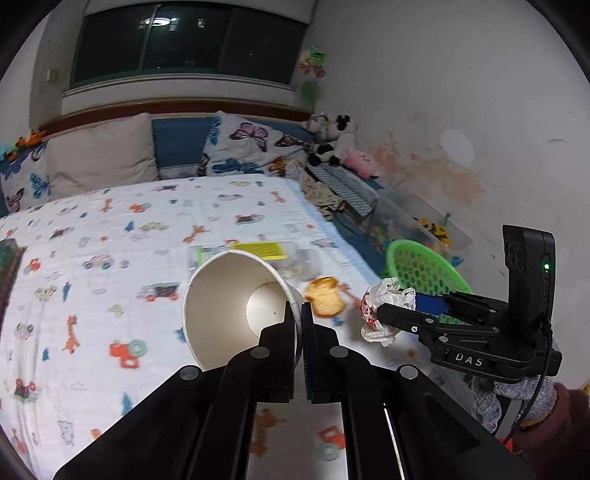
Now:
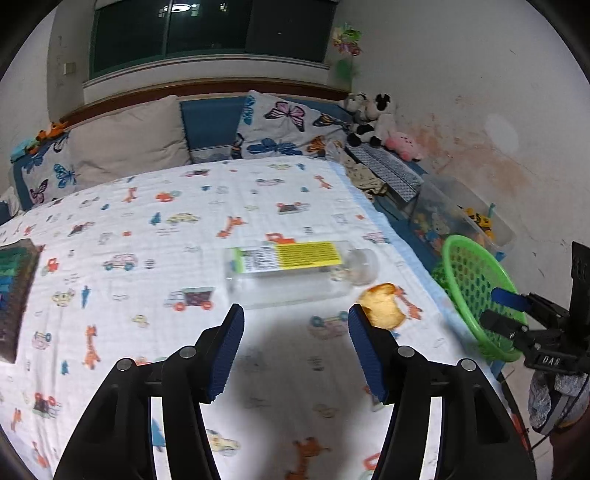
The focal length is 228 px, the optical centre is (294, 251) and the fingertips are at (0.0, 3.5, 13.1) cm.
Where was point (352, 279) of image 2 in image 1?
[298, 275]
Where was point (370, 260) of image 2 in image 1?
[312, 258]
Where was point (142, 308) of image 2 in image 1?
[117, 300]
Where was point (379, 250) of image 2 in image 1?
[326, 253]
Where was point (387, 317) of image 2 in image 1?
[330, 307]
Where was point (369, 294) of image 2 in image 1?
[313, 286]
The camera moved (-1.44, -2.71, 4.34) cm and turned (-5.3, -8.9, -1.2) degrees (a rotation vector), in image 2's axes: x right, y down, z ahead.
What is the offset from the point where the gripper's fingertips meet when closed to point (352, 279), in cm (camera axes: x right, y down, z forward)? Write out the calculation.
Same point in image 1: (298, 275)
Lens distortion: small
With the camera's turn undone = (298, 275) rotated by (5.3, 8.9, 1.2) degrees = (333, 254)
Parallax in y = 254 - 279 = -25 px
Pixels from centre = 254 - 251 = 3 px
Depth = (focal length * move down - pixels from centre * move ahead) / parallax = (228 * (-2.71) - 3 * 4.34) / (-25) = (-617.88 - 13.02) / (-25) = -630.9 / (-25) = 25.2 cm
Right of the camera: about 6.7 cm
Down from the camera: about 3.2 cm
From the fingertips = (right, down, depth) - fingertips = (6.7, 3.2, 25.2) - (0.0, 3.5, 13.1) = (6.7, -0.3, 12.1) cm
If I closed now, would that point be between the fingertips? no
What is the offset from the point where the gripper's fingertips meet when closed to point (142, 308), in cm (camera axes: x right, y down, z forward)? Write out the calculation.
Same point in image 1: (117, 300)
Lens distortion: large, but it mostly cancels out here
With the camera's turn undone = (117, 300) rotated by (5.3, 8.9, 1.2) degrees = (169, 272)
Parallax in y = 272 - 308 = -36 px
Pixels from centre = 272 - 251 = 21 px
Depth = (focal length * move down - pixels from centre * move ahead) / parallax = (228 * (-2.71) - 21 * 4.34) / (-36) = (-617.88 - 91.14) / (-36) = -709.02 / (-36) = 19.7 cm
Right of the camera: about -16.2 cm
Down from the camera: about 6.0 cm
From the fingertips = (right, down, depth) - fingertips = (-16.2, 6.0, 19.7) - (0.0, 3.5, 13.1) = (-16.2, 2.5, 6.6) cm
If I closed now, would that point be between the fingertips? no
